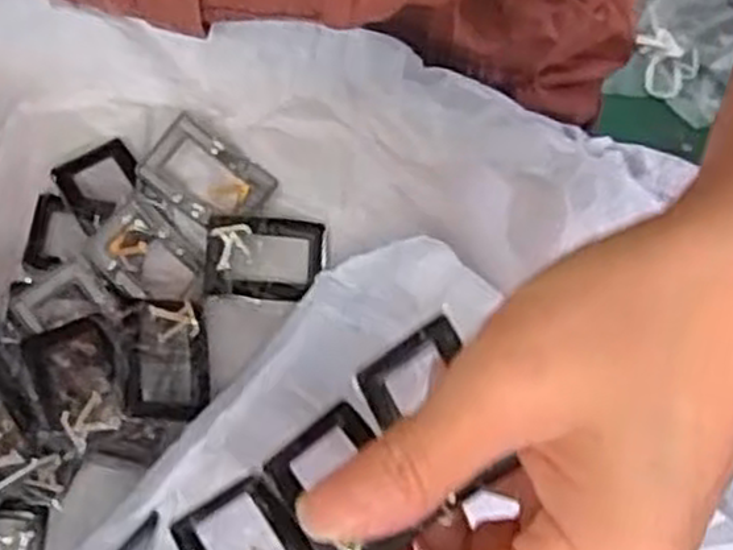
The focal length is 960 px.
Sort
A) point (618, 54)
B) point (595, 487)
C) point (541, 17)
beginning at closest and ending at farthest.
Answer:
point (595, 487) → point (541, 17) → point (618, 54)

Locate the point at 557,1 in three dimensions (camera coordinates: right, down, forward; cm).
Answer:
(7.9, -11.4, 41.8)

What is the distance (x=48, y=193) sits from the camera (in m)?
0.331

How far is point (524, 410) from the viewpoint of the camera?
0.200 m

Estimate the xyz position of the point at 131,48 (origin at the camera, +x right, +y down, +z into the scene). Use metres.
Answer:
(-0.085, -0.081, 0.342)

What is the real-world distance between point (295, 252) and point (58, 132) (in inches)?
3.75

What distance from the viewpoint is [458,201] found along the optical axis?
337 mm

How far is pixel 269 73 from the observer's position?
34.4cm

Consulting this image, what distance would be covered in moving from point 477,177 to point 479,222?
0.67 inches

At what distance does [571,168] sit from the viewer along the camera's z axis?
0.346 metres

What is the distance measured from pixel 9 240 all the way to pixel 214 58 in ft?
0.318

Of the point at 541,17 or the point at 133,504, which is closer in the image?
the point at 133,504

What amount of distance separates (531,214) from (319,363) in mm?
93

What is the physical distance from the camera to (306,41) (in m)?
0.344

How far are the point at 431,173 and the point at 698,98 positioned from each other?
96.7 cm

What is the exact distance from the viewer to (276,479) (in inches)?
9.54

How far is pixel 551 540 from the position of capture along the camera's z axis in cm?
19.3

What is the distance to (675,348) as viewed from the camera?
195 mm

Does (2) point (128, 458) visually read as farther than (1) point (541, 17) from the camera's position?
No

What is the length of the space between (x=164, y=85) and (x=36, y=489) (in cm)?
14.8

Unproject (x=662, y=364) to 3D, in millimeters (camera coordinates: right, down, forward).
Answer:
(57, 18, 194)

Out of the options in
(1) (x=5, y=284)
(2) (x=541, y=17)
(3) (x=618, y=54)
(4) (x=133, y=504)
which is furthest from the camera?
(3) (x=618, y=54)

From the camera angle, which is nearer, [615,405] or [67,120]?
[615,405]
